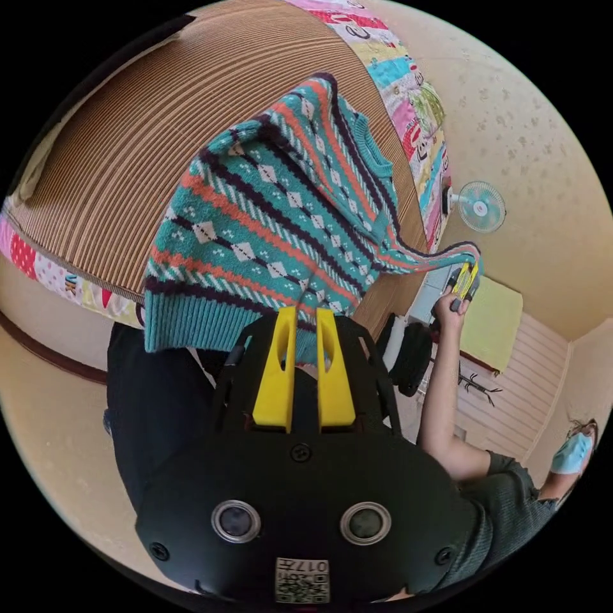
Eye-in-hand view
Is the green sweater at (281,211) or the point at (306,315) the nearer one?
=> That would be the green sweater at (281,211).
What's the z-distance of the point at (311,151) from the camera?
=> Maybe 248 mm.
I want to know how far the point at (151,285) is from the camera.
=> Its depth is about 186 mm.
